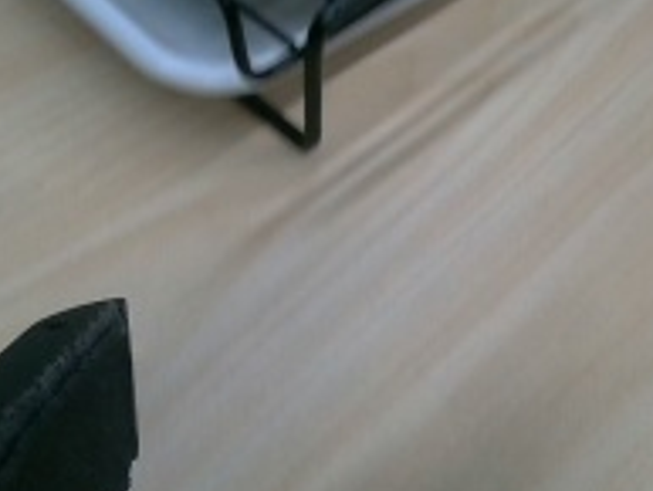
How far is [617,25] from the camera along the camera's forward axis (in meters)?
0.226

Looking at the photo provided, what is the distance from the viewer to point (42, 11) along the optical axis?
217 mm

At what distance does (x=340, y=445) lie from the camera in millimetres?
151

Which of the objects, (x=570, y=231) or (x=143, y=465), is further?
(x=570, y=231)

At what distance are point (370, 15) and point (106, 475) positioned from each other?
12.4 centimetres

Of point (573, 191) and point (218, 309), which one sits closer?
point (218, 309)

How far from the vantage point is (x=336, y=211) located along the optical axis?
0.183m

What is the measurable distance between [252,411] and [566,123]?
0.117 meters

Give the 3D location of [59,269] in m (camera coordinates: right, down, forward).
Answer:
(-0.061, 0.006, 0.171)

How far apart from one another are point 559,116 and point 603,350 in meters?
0.071

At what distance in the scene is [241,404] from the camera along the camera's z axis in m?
0.155

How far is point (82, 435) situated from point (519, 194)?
13.6 centimetres

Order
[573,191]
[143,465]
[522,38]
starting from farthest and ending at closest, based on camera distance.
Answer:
[522,38], [573,191], [143,465]

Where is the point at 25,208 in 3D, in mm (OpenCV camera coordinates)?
(-72, -9, 180)

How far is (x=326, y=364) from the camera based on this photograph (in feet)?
0.527

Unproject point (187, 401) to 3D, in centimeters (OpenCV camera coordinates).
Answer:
(-2.9, 3.3, 15.5)

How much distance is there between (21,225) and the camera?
0.177 m

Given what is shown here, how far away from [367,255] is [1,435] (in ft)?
0.386

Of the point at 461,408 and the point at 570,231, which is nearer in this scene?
the point at 461,408

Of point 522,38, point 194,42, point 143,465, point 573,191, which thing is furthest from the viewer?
point 522,38

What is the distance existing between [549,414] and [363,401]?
4.1cm

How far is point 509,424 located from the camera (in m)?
0.154

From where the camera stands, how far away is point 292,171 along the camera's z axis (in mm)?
189
